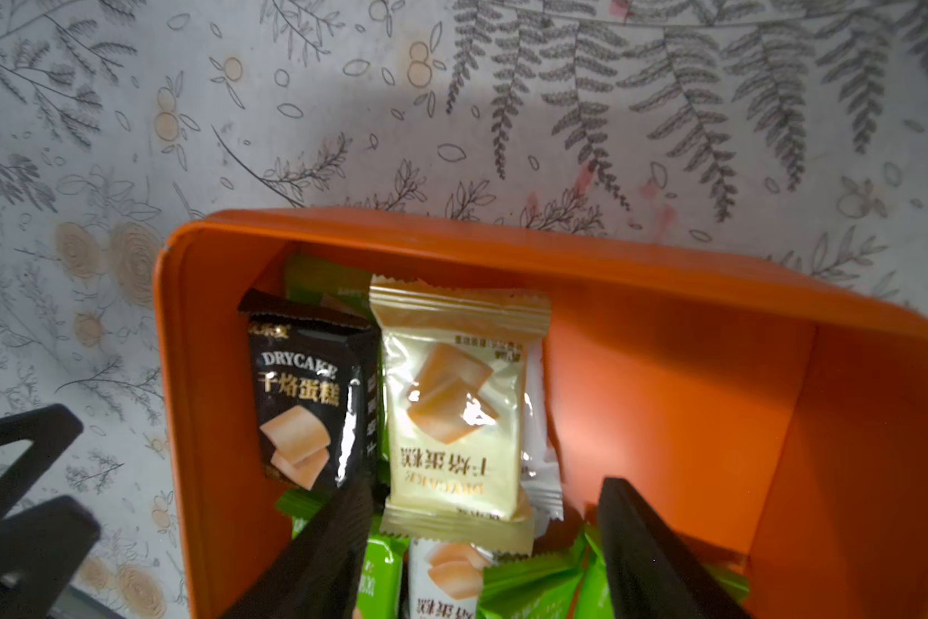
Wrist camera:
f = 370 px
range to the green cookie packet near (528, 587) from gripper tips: 0.055m
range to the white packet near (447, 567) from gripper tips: 0.072m
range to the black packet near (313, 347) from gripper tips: 0.070m
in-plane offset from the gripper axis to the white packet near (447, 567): 0.015m to the left; 0.067m down
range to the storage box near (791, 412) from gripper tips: 0.101m
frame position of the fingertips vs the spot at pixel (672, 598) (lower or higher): higher
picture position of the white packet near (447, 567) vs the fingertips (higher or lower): lower
